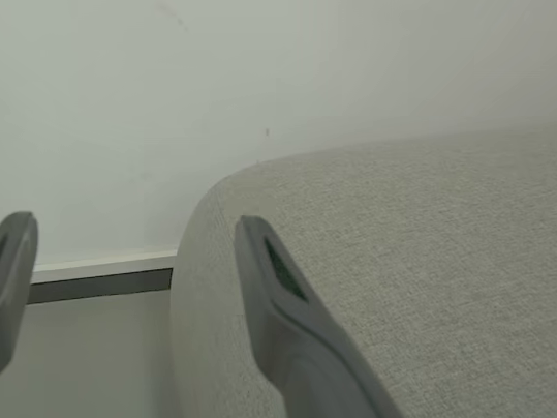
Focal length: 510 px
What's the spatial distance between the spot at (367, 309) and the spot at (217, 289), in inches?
That's roughly 4.3 in.
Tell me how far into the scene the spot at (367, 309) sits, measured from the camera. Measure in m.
About 0.298 m.
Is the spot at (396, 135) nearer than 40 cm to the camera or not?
no
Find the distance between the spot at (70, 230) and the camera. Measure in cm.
It's about 69.1 cm away.
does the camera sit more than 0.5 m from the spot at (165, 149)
yes
